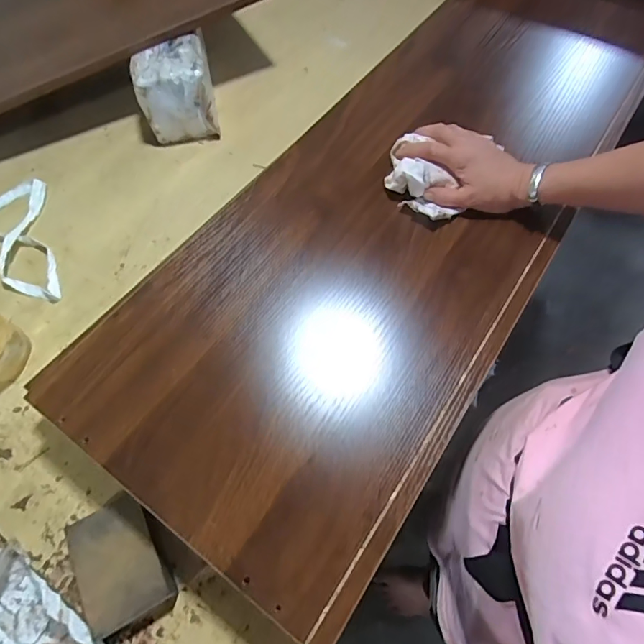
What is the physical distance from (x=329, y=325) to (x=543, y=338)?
115.0 centimetres

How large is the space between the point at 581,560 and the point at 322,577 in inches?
8.24

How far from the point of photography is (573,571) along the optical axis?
215 millimetres

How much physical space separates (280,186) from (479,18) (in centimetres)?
47.2

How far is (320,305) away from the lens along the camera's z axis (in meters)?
0.48

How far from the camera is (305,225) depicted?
526 mm

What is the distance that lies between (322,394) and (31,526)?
31.5 cm

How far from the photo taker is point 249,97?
742 millimetres

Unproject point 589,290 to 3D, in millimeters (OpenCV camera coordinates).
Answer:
(895, -108, 1458)

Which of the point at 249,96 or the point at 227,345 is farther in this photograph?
the point at 249,96

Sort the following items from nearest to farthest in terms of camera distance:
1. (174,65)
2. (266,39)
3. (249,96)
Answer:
(174,65), (249,96), (266,39)

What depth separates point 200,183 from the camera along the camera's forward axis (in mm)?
670

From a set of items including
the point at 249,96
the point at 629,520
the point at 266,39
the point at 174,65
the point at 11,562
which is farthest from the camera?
the point at 266,39

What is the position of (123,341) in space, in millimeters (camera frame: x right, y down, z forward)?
(-201, 19, 462)

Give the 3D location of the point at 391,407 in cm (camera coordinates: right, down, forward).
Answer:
(6.6, 8.0, 42.1)

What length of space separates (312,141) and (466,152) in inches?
8.11

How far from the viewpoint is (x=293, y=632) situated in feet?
1.13

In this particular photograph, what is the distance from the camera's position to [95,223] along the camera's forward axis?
0.64m

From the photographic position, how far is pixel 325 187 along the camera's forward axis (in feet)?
1.82

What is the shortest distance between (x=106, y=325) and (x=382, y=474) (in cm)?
31.5

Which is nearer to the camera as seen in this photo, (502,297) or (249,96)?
(502,297)

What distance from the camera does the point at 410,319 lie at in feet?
1.54

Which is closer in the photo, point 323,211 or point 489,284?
point 489,284
